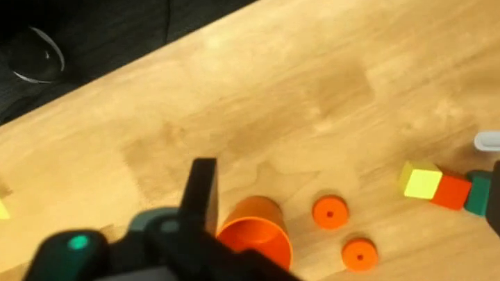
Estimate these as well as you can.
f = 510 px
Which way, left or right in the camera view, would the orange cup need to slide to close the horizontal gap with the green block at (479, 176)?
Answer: Right
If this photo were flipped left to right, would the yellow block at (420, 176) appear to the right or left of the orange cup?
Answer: Left
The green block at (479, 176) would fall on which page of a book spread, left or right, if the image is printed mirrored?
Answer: Left
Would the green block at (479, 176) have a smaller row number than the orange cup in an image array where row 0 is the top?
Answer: Yes
